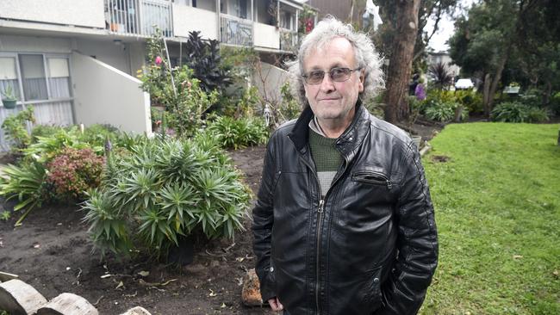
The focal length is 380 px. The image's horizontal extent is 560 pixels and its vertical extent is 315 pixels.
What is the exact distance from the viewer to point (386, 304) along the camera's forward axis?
1806mm

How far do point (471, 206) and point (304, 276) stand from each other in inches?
201

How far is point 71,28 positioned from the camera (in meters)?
8.78

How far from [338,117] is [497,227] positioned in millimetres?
4425

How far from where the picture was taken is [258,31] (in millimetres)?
16906

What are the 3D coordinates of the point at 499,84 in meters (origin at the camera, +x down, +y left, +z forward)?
(-4.01, -12.09, 21.08)

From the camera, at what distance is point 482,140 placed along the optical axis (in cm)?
1153

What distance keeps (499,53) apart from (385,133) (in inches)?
799

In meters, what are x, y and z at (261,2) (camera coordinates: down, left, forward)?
(-8.01, 0.95, 19.70)

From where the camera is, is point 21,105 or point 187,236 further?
point 21,105

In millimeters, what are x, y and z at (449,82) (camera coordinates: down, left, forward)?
(-4577, -10279, 23219)

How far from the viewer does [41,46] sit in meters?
9.12

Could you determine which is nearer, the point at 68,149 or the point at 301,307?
the point at 301,307

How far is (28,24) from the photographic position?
7.77 metres

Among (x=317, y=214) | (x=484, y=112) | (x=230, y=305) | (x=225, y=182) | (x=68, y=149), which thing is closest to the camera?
(x=317, y=214)

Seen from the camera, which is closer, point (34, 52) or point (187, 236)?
point (187, 236)

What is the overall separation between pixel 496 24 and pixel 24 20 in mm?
20098

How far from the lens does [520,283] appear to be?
378 cm

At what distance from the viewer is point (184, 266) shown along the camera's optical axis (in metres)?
3.85

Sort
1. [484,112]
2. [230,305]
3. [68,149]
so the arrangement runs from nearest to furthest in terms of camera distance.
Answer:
[230,305]
[68,149]
[484,112]

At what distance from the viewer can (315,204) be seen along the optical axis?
5.73ft

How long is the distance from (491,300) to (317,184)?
2.73 m

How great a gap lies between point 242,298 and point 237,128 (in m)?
6.89
